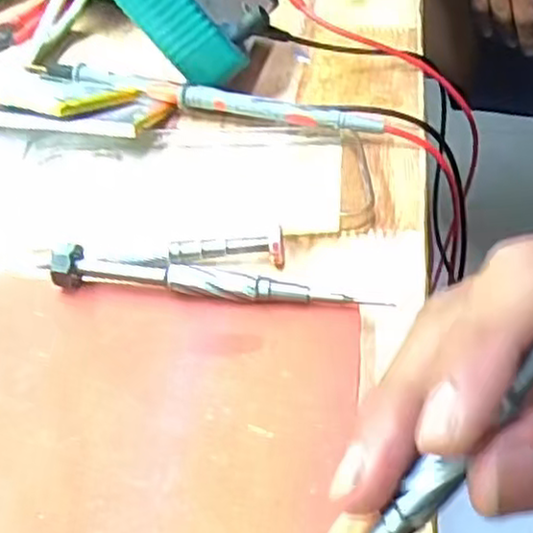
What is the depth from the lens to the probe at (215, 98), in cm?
39.3
